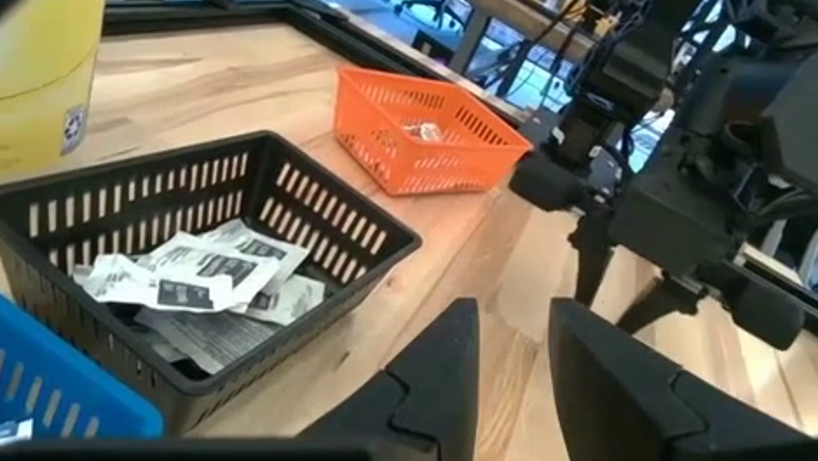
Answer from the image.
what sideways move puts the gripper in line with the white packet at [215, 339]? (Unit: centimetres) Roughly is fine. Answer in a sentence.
The sideways correction needed to align the end effector with the white packet at [215, 339] is 12 centimeters left.
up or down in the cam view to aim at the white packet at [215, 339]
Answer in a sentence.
To aim directly at the white packet at [215, 339], the end effector must shift, in its own camera frame, down.
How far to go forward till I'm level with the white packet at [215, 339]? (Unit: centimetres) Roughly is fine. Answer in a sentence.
The remaining forward travel before the fingers are even with the white packet at [215, 339] is 12 centimeters.
